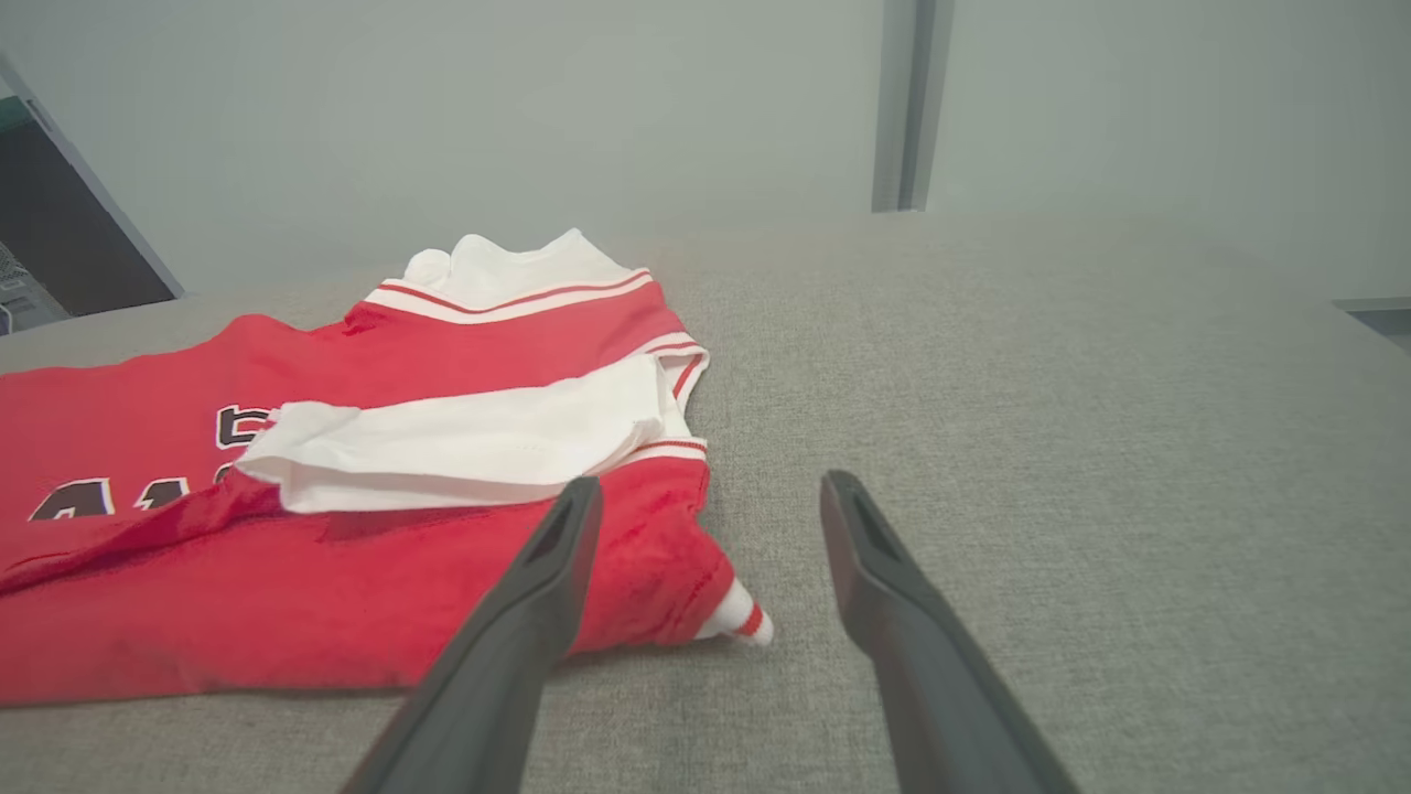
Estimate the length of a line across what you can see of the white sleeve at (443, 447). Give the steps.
True span: about 13.4 cm
Opposite edges: (248, 474), (679, 415)
Span in pixels = sqrt((679 - 248)^2 + (474 - 415)^2) = 435 px
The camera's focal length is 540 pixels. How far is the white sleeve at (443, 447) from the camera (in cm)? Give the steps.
Distance from the camera = focal length * true span / span in pixels = 540 * 13.4 / 435 = 16.6 cm
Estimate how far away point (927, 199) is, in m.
0.64
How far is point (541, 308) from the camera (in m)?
0.28
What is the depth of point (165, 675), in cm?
15.2
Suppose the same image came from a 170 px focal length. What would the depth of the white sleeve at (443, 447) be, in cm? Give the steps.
Distance from the camera = focal length * true span / span in pixels = 170 * 13.4 / 435 = 5.2 cm
